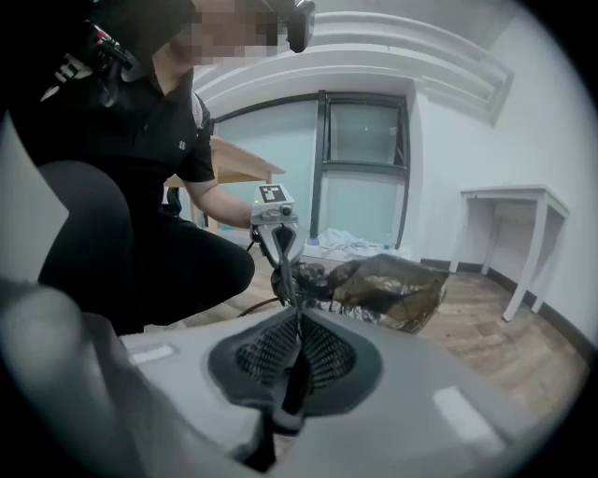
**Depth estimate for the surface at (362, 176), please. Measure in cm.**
I'd say 137 centimetres.

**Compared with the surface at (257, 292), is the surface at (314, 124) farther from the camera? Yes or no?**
yes

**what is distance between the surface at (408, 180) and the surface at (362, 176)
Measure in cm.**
They're about 49 centimetres apart.

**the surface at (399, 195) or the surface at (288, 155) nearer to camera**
The closer one is the surface at (399, 195).

